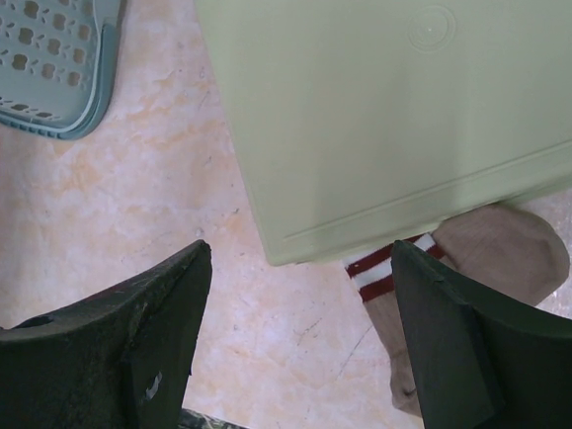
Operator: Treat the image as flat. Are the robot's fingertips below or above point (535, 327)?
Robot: above
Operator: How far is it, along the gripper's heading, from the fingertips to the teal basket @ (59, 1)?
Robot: approximately 26.8 cm
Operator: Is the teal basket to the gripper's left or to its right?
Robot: left
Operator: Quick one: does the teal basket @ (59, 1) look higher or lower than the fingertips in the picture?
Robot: higher
